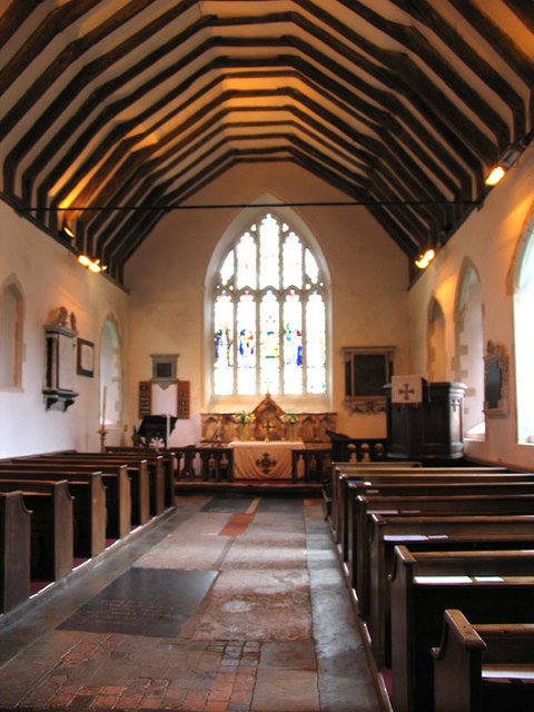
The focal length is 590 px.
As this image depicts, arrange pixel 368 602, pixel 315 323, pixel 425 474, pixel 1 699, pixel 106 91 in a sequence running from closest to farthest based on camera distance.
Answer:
pixel 1 699 < pixel 368 602 < pixel 425 474 < pixel 106 91 < pixel 315 323

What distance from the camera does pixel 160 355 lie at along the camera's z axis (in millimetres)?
13117

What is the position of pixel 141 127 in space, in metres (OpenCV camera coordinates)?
(-2.04, -3.73, 9.61)

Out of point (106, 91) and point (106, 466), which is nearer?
point (106, 466)

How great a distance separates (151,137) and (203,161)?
7.64 ft

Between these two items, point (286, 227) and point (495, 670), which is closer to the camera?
point (495, 670)

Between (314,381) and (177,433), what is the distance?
3.28 metres

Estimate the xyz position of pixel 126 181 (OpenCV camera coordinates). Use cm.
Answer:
(-250, -309, 1046)

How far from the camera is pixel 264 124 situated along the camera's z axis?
38.3ft

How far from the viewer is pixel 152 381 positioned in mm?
13078

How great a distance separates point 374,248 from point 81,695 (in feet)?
37.9

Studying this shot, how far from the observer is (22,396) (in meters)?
8.12

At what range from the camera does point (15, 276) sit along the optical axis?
7.93 metres

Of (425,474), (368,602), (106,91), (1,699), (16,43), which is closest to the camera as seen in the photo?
(1,699)

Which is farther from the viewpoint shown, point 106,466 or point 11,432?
point 11,432

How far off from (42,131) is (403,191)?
5949 millimetres

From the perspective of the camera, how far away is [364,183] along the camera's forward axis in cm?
1174

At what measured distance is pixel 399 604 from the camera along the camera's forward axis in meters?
2.29

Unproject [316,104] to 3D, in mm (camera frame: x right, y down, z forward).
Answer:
(858, -4365, 10195)

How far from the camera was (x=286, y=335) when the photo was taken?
13.6 meters

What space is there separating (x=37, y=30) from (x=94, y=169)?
3098mm

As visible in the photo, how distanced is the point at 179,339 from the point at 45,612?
375 inches

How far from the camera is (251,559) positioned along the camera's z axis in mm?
5418
